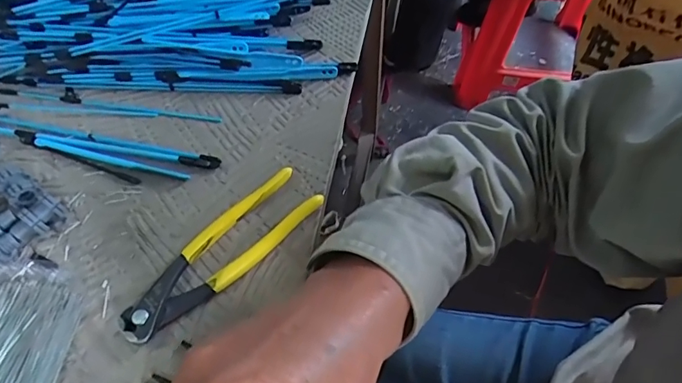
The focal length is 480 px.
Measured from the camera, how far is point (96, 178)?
1.310 feet

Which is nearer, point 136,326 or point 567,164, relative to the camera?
point 567,164

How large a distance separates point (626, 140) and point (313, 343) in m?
0.200

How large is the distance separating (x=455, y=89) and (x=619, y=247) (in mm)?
1096

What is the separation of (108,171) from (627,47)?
34.29 inches

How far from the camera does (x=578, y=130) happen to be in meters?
0.283

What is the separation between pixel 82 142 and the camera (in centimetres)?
41.3

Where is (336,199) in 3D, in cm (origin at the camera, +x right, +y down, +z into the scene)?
(-1.1, 2.0, 120.8)

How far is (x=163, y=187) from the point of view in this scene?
0.393 meters

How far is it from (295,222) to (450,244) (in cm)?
15.4

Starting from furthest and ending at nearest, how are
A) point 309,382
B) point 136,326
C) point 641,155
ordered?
point 136,326
point 641,155
point 309,382

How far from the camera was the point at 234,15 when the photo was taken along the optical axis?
1.450 feet

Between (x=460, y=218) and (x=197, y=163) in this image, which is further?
(x=197, y=163)

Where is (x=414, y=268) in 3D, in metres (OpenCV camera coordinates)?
(0.035, 0.037, 0.229)

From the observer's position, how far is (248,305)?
0.344m

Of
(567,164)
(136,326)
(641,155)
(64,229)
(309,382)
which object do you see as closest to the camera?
(309,382)

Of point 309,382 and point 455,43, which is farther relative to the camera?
point 455,43

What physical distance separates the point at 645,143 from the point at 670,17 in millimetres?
616

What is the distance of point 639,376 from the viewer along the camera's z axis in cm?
25.7

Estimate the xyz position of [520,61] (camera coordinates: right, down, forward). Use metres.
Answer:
(0.510, -0.370, 1.359)

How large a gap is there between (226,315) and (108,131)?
0.206 meters

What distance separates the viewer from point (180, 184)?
0.395 m

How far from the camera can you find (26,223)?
0.367m
